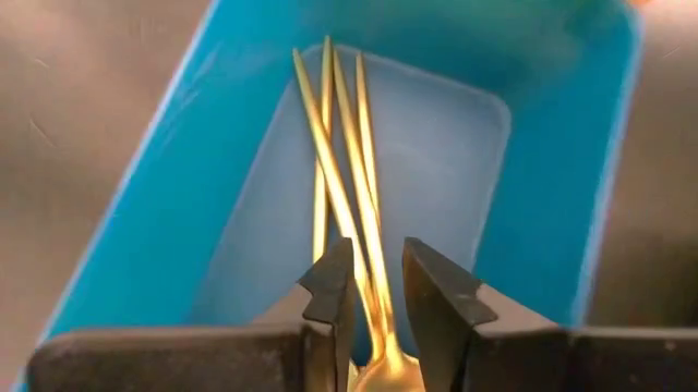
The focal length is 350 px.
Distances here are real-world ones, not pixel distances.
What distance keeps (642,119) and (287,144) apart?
16.9 centimetres

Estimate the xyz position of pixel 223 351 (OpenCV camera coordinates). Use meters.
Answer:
(-0.012, 0.015, 0.035)

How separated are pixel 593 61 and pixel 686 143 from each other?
7.9 cm

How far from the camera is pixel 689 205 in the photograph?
159mm

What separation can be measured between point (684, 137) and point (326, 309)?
19.7 centimetres

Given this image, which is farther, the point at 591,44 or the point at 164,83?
the point at 164,83

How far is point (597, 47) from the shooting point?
0.426 ft

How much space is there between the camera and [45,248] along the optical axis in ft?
0.522

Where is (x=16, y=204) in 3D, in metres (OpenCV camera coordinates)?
(-0.154, 0.004, 0.163)

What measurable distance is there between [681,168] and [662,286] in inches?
2.21

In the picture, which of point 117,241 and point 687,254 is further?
point 687,254

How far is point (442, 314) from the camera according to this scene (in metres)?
0.068

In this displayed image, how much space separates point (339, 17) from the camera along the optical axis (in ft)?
0.528

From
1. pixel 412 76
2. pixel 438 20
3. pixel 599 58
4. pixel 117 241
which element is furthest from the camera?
pixel 412 76

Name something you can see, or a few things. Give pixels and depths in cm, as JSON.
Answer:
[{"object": "blue tray", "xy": [165, 218], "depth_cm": 12.0}, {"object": "gold spoons", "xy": [354, 163], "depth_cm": 15.8}]

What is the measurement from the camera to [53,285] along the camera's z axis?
0.512ft

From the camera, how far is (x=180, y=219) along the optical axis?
0.128m

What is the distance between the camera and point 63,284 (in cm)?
15.7
